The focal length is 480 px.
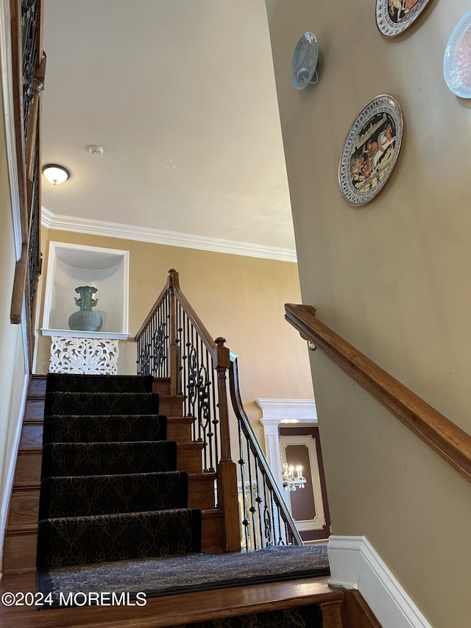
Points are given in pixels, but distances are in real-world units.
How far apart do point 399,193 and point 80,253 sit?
17.4ft

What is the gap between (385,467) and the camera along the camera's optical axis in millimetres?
1458

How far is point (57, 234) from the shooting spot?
6.09 meters

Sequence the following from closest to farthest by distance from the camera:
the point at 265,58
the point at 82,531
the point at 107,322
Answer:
1. the point at 82,531
2. the point at 265,58
3. the point at 107,322

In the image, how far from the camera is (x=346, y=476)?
1642 millimetres

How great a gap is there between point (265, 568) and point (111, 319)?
480 cm

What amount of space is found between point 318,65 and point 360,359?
1284mm

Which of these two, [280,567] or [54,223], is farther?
[54,223]

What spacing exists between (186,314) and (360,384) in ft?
8.62

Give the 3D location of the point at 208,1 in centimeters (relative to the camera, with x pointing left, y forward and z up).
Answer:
(19, 351, 226)

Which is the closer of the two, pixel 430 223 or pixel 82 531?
pixel 430 223

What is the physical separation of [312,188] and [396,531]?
4.35 ft

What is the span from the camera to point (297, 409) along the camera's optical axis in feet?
21.1

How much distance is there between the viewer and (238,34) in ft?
12.4

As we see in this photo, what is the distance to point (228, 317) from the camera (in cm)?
663

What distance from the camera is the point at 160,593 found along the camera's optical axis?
158 centimetres

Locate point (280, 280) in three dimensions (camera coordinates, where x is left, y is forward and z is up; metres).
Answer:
(-0.66, 7.20, 0.49)

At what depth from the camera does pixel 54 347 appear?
5.57 m

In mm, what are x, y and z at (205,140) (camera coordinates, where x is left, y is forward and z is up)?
(303, 4922, 1764)

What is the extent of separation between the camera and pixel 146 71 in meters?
4.07

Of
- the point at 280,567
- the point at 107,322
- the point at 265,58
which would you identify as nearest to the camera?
the point at 280,567

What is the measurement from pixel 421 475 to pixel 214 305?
5380 mm
